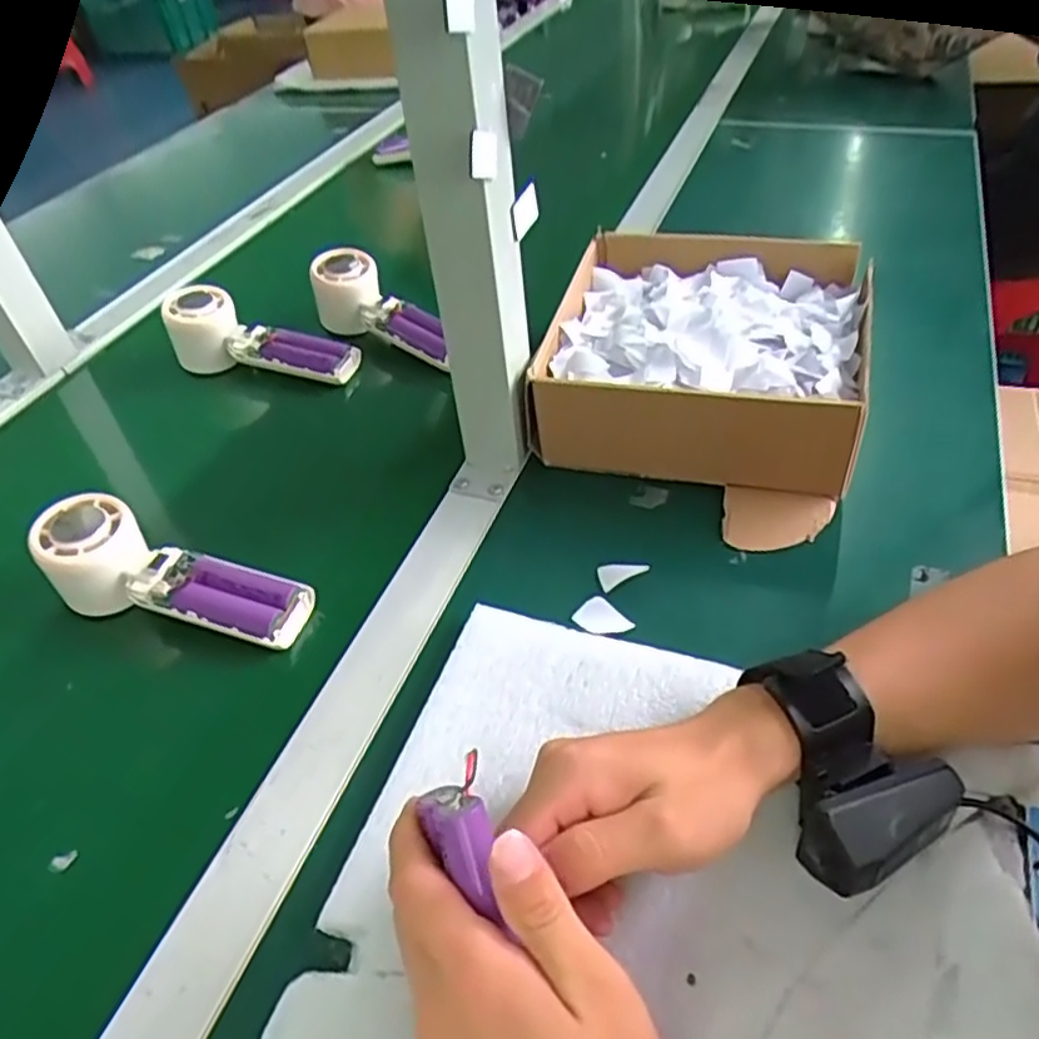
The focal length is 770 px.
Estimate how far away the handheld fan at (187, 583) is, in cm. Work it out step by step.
Edges: (32, 524), (293, 644)
True span ≈ 17.2 cm
Span in pixels = √((293 - 32)² + (644 - 524)²) = 287 px
Distance = focal length × true span / span in pixels = 770 × 17.2 / 287 = 46.1 cm
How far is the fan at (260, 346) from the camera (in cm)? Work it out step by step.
Edges: (167, 336), (360, 350)
True span ≈ 16.2 cm
Span in pixels = √((360 - 167)² + (350 - 336)²) = 194 px
Distance = focal length × true span / span in pixels = 770 × 16.2 / 194 = 64.3 cm
